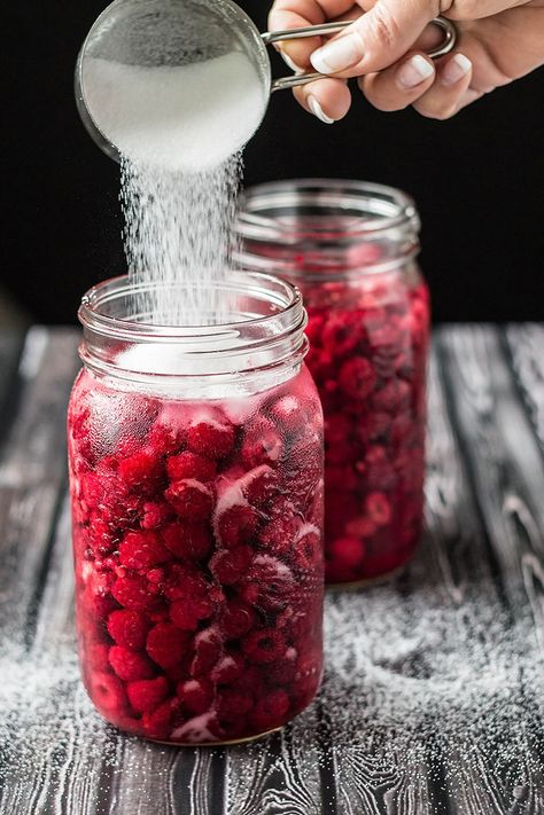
- Need to know the nearer one: the second glass jar at [357, 354] or the glass mason jar at [199, 514]. Answer in a sentence.
- It's the glass mason jar.
- How far into the scene is the jar rim at [195, 339], counting from the camera? Tell me briefly.
- Depth: 657 mm.
- How far does the camera sit from point [164, 8]? Answer in a sentence.
- Point [164, 8] sits about 669 mm away.
- What's the camera depth reading for point [436, 516]? Answer in a sentence.
- I'd say 881 mm.
- Estimate the camera's range to point [85, 597]. Answer in a sentence.
- I'd say 690 mm.
- Is the camera more than 400 mm away from point [436, 598]? Answer yes or no.
- yes
- From the glass mason jar at [199, 514], how far is the second glass jar at [357, 354]? Tell me briefly.
- ~151 mm
- Compute the norm of the vector from point [436, 516] to the jar rim at [195, 339]. Tell me briefly.
- Just about 261 mm.
